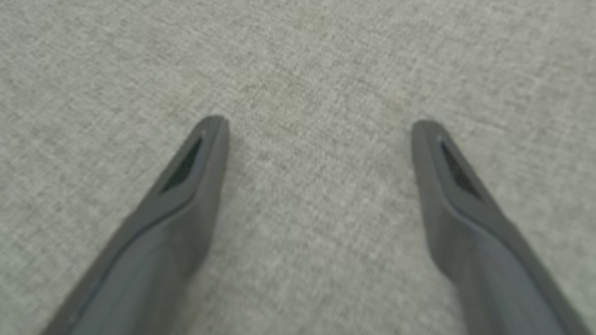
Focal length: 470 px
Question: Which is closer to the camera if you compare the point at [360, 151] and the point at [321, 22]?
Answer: The point at [360, 151]

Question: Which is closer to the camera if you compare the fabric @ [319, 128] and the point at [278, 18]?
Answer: The fabric @ [319, 128]

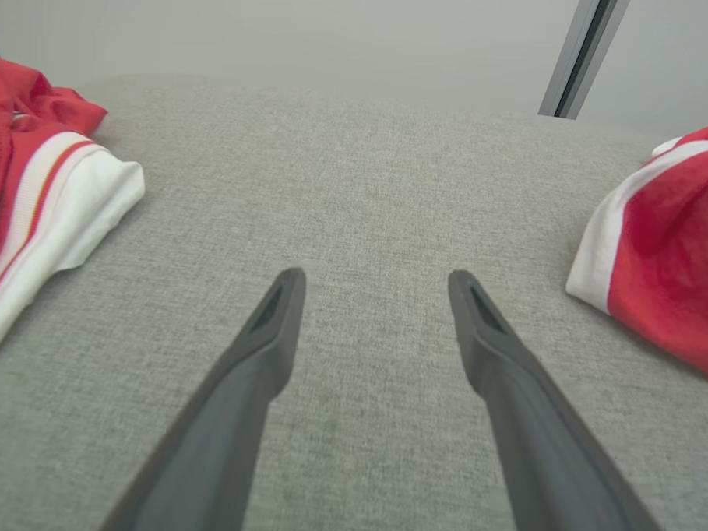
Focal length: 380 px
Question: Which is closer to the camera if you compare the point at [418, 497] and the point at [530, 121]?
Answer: The point at [418, 497]

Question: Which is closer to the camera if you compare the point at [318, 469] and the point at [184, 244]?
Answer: The point at [318, 469]

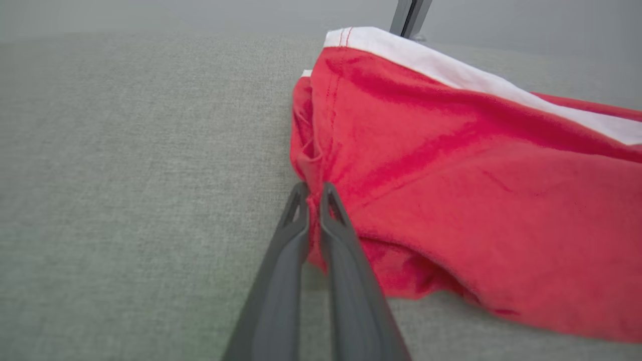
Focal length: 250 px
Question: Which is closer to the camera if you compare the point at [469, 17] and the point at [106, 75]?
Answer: The point at [106, 75]

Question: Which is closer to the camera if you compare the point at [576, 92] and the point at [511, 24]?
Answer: The point at [576, 92]

